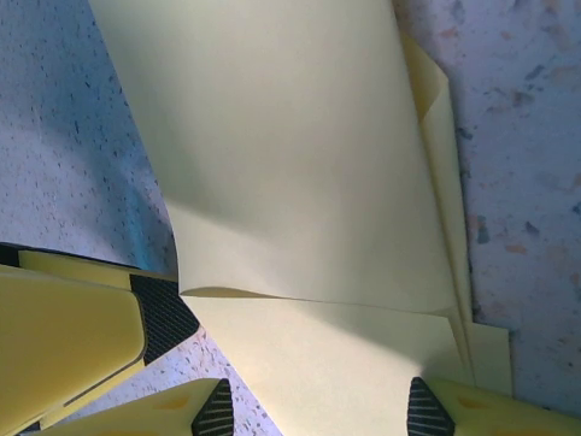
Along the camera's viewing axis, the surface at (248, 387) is 14 centimetres out.
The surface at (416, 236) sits 8 centimetres from the camera.
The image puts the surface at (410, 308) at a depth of 9 centimetres.
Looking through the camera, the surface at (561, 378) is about 7 centimetres away.
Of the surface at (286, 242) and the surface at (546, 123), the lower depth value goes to the surface at (546, 123).
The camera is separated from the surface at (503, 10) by 7 centimetres.
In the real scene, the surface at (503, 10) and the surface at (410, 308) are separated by 5 centimetres, point to point.
